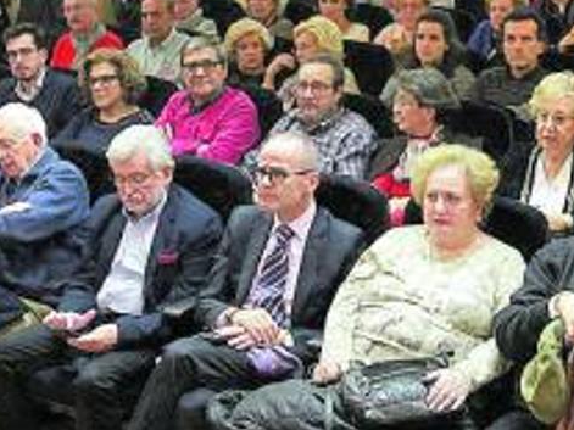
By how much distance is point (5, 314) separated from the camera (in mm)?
3744

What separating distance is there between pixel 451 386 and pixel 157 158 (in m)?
1.20

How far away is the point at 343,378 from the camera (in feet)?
9.95

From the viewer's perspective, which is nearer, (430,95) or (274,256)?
(274,256)

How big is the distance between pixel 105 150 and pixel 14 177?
0.50 m

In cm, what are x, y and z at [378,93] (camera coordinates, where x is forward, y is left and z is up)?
(568, -41, 55)

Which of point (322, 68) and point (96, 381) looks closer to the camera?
point (96, 381)

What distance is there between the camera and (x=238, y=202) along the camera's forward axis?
396cm

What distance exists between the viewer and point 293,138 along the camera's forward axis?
3.46 meters

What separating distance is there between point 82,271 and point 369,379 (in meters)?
1.24

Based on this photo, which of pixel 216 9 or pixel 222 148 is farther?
pixel 216 9

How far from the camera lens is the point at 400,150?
14.4 feet

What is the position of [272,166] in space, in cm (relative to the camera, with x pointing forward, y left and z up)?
(342, 4, 13)

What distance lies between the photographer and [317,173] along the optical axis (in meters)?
3.52

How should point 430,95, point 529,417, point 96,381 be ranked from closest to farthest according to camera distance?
point 529,417 < point 96,381 < point 430,95

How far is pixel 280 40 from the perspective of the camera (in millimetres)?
6239

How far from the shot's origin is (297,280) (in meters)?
3.43

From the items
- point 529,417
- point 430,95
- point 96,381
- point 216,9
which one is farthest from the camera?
point 216,9

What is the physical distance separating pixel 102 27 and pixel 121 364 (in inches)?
139

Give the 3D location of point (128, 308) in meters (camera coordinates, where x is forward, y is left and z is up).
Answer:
(3.65, 0.44, -0.26)

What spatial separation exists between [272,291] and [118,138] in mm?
635

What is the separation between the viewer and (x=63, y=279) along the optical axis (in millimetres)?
3877

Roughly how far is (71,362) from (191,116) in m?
1.65
